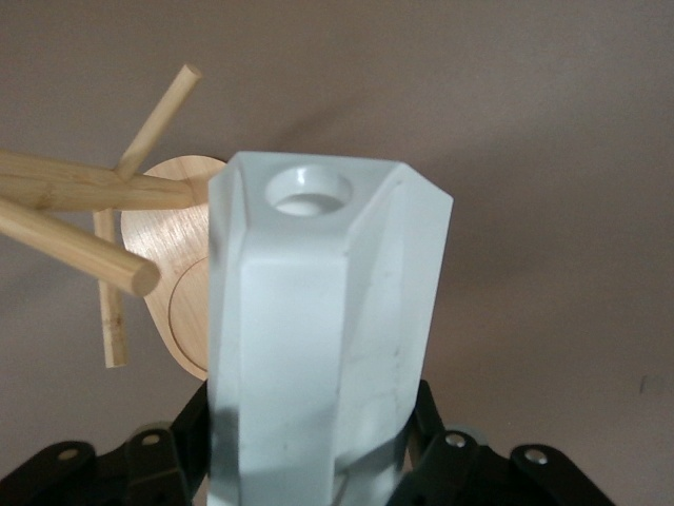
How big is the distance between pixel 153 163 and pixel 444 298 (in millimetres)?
298

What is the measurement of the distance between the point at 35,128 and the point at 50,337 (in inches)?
7.48

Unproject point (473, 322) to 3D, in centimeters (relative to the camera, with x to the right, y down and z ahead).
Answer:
(13.0, 6.3, 40.0)

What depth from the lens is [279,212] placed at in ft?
0.365

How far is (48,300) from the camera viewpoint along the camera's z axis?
37.4 cm

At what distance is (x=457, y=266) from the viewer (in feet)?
1.287

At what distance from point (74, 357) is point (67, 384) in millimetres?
27

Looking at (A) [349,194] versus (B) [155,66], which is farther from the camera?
(B) [155,66]

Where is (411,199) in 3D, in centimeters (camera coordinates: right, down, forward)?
(2.3, -1.9, 13.4)

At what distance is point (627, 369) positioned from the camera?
41.6cm

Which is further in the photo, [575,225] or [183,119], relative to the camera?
[575,225]

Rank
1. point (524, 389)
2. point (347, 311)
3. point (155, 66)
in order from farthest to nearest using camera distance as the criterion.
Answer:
point (524, 389)
point (155, 66)
point (347, 311)

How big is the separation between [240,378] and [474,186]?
330 millimetres

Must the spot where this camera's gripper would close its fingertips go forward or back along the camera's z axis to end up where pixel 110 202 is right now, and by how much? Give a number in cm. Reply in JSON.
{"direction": "forward", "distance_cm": 5.5}

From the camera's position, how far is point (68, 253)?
10.1 centimetres

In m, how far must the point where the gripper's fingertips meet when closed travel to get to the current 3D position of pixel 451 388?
0.279

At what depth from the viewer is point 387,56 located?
366mm

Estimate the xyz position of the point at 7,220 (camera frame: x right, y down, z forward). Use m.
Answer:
(-0.088, -0.010, 0.108)

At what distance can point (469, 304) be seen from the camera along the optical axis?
397mm

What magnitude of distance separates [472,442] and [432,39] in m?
0.359

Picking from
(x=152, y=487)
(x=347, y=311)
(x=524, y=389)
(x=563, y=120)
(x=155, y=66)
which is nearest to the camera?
(x=152, y=487)

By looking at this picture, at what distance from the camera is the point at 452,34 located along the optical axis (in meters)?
0.367

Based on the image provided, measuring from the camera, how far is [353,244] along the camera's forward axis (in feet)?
0.353

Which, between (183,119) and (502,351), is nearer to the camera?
(183,119)

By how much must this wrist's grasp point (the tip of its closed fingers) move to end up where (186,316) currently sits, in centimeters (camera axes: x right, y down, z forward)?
(-13.0, -0.8, 20.9)

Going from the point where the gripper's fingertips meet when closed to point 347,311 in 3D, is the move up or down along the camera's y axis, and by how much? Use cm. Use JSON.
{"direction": "up", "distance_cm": 4.8}

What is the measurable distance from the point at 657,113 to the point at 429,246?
383 mm
